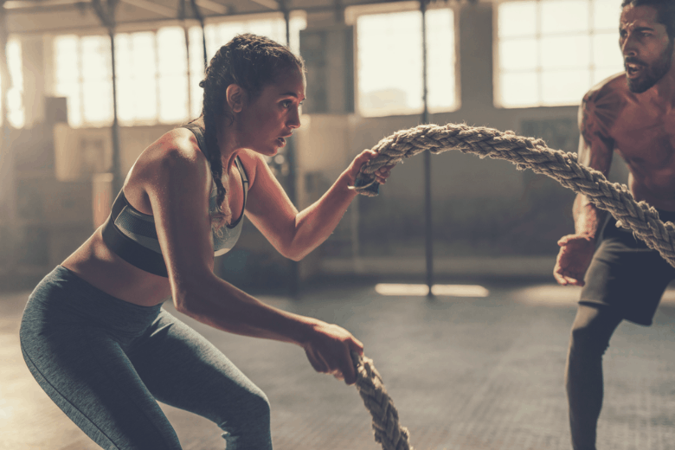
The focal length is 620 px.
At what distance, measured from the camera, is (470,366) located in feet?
11.1

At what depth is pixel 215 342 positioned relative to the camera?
4.07 meters

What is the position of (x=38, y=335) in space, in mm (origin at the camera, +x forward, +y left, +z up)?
(1078, 520, -192)

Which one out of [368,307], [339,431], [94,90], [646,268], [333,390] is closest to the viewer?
[646,268]

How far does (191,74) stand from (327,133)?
1.53m

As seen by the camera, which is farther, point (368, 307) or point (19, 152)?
point (19, 152)

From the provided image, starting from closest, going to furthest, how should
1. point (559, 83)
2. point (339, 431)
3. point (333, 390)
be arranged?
point (339, 431) < point (333, 390) < point (559, 83)

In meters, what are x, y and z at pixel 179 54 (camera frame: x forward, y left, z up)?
(7.52, 1.91, 2.06)

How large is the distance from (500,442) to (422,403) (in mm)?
516

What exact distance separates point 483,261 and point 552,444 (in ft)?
14.6

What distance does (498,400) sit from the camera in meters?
2.83

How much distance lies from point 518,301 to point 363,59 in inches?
130

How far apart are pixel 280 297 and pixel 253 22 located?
3.25 metres

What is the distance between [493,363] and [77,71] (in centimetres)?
669

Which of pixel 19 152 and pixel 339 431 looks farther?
pixel 19 152

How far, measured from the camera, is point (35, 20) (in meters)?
7.80

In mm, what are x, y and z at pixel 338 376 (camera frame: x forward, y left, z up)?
(818, -2, -199)

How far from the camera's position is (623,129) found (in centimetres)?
175

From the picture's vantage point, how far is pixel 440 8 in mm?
6703

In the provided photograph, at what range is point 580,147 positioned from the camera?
1.83 metres

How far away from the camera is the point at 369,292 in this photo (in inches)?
237

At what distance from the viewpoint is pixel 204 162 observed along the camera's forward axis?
0.99 metres
